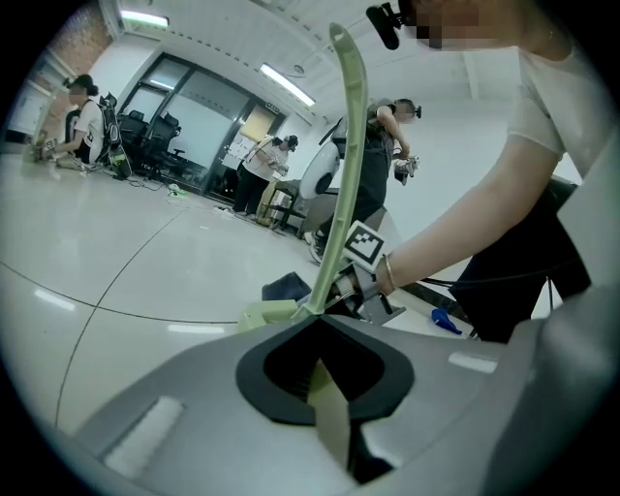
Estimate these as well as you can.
Of point (210, 143) and point (412, 296), the more remote from the camera is point (210, 143).
The z-distance from the camera to point (253, 261) is 0.513 m.
Comparing point (219, 243) and point (398, 243), the smaller distance from the camera belongs to point (219, 243).
The camera sees point (232, 248) at a depth of 0.540 m.
The estimated depth of point (402, 264) from the camera is 0.203 m.
